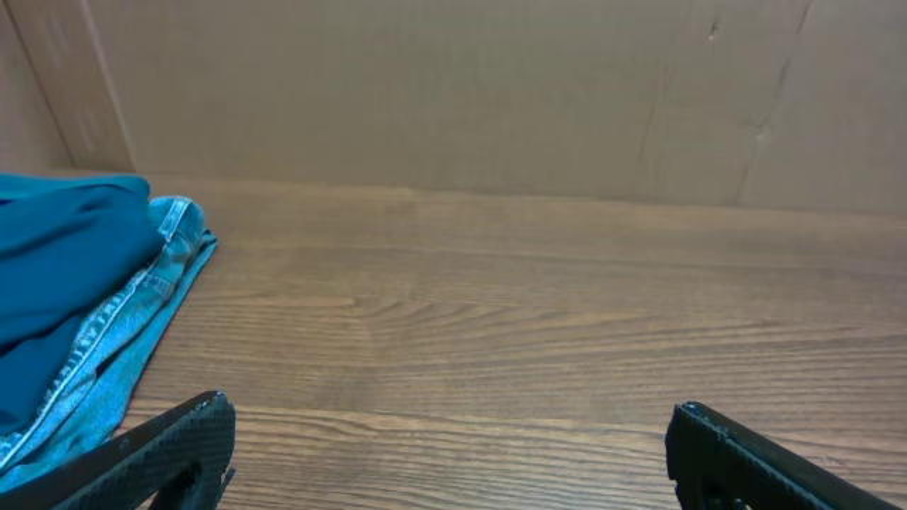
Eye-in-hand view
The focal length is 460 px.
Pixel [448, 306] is 0 centimeters above the table.
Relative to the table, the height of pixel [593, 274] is 0 centimeters.
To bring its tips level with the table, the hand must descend 17 centimeters.
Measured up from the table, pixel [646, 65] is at 17 centimeters.
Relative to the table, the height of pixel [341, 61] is 15 centimeters.
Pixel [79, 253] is 7 centimeters above the table.
